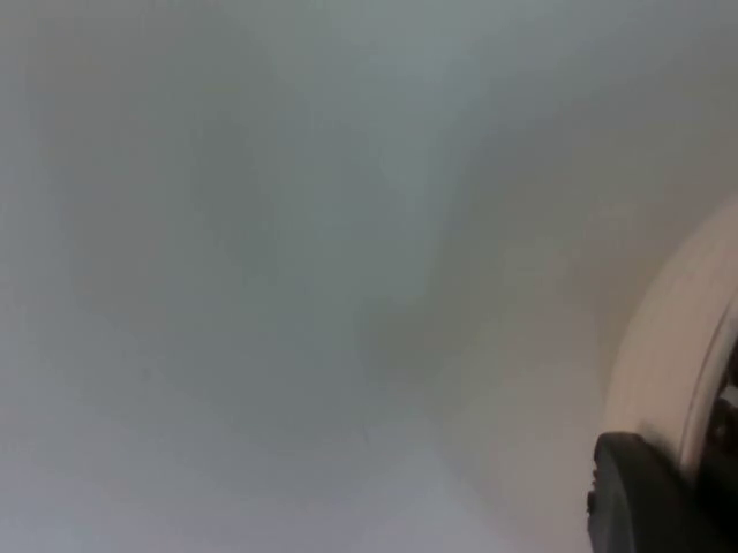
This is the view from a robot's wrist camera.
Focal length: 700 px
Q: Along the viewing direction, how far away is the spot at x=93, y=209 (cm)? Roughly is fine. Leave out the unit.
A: 17
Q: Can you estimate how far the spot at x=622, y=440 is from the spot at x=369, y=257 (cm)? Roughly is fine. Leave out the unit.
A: 8
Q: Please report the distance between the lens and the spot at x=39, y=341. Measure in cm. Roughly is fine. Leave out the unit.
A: 17
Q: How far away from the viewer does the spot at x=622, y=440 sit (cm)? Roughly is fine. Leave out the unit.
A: 11
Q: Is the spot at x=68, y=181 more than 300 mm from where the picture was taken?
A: No.
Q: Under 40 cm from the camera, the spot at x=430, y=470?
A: Yes.
